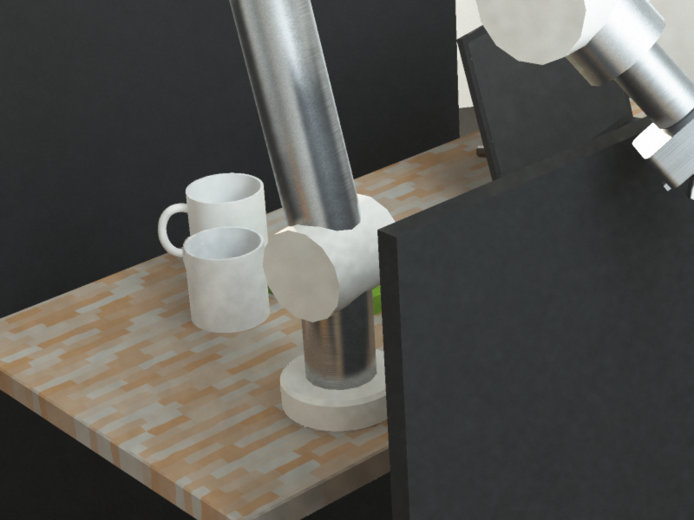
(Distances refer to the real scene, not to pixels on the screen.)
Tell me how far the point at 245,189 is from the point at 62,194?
37.3 centimetres

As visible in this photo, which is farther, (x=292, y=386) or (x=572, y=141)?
(x=572, y=141)

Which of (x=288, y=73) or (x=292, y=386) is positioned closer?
(x=288, y=73)

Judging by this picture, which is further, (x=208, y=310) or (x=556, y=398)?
(x=208, y=310)

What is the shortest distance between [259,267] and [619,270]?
55.6 centimetres

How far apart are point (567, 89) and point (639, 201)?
845 mm

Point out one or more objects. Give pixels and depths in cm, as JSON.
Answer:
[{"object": "mug", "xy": [226, 281], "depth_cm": 180.5}]

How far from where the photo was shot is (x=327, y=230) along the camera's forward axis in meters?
1.568

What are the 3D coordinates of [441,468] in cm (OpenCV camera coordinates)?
(7.2, 15.9, 128.6)

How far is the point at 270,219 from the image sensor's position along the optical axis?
2.099 meters

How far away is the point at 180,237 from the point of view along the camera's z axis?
2.411 meters

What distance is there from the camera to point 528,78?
210.7 centimetres

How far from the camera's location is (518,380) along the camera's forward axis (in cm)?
131.8

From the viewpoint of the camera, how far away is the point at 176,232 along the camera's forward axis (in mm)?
2404

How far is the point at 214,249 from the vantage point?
6.163 ft

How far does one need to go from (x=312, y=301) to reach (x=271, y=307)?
0.305 meters

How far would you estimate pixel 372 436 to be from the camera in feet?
5.323

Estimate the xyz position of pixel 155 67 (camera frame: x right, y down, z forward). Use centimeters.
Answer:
(-26.0, -26.2, 229.5)
